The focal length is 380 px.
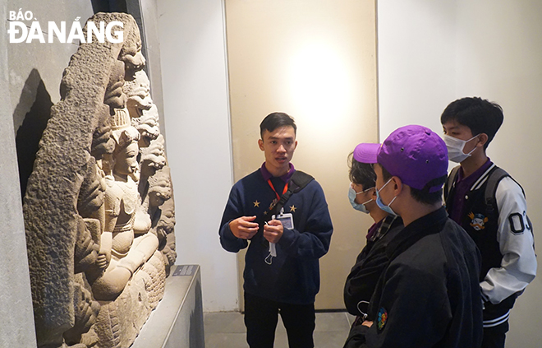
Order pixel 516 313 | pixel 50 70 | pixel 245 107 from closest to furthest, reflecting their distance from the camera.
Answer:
pixel 50 70 → pixel 516 313 → pixel 245 107

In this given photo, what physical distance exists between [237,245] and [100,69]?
122cm

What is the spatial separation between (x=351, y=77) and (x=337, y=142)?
2.16 ft

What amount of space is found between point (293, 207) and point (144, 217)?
36.2 inches

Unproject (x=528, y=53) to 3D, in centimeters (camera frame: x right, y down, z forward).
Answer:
(176, -82, 263)

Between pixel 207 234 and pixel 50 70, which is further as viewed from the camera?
pixel 207 234

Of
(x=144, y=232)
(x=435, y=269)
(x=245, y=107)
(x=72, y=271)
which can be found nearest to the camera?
(x=435, y=269)

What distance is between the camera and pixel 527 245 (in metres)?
1.89

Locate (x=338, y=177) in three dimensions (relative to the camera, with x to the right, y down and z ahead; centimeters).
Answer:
(69, 3, 393)

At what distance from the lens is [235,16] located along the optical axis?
148 inches

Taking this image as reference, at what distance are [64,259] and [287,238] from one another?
1134 millimetres

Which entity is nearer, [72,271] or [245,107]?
[72,271]

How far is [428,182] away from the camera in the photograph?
1.25 metres

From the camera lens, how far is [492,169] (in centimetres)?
208

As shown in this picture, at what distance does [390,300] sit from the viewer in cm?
119

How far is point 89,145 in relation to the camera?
1.51 metres

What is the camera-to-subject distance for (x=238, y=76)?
12.5ft

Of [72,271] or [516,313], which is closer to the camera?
[72,271]

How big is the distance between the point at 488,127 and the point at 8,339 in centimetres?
233

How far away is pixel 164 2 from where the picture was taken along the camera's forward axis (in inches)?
147

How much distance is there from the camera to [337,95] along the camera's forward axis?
386 centimetres

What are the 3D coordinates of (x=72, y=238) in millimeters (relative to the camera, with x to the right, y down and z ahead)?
(-725, 234, 1405)

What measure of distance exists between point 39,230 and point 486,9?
3578 mm
